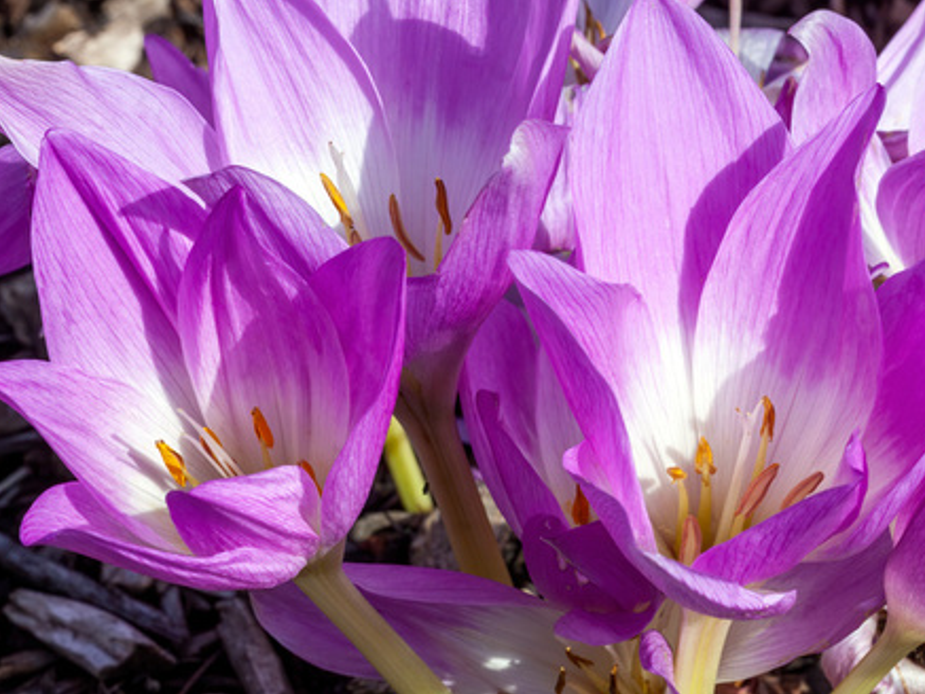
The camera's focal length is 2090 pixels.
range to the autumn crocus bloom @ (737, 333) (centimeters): 25.9
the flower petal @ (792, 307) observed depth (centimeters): 25.4
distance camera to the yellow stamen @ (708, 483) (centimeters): 25.5
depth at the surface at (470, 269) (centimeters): 25.3
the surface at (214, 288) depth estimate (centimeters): 25.0
